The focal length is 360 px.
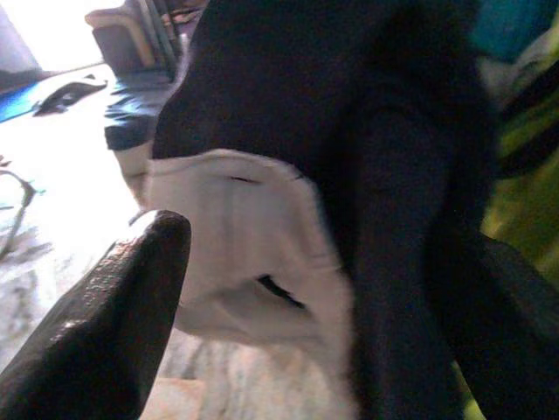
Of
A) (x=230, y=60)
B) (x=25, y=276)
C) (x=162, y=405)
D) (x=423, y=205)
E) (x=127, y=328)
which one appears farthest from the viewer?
(x=25, y=276)

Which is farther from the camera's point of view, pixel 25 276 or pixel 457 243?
pixel 25 276

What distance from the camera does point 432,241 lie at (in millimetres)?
82

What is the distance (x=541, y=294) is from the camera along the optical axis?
0.205ft

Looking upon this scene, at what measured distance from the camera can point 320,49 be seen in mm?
105

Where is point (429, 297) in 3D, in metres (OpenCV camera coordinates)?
(0.034, 0.021, 0.082)

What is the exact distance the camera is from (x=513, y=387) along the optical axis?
63 millimetres

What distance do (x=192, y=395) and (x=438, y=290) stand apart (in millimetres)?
777

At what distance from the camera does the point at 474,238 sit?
79 mm

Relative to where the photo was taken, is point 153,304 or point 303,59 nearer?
point 153,304

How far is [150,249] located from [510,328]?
0.071 m

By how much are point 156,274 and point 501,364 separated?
0.070 meters

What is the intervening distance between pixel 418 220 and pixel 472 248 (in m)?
0.015

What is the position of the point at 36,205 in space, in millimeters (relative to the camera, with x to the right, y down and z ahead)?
(-817, -11, 1164)

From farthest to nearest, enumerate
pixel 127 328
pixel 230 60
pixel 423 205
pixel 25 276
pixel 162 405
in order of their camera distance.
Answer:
1. pixel 25 276
2. pixel 162 405
3. pixel 230 60
4. pixel 423 205
5. pixel 127 328

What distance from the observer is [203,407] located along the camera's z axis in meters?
0.710

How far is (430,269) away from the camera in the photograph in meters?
0.083

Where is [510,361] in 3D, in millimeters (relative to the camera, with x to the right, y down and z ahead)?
(41, 28, 63)

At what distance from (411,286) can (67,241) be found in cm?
115.9

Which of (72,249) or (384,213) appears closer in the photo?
(384,213)

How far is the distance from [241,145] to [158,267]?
0.190 ft

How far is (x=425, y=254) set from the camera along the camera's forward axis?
3.32 inches

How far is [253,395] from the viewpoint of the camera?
715 mm
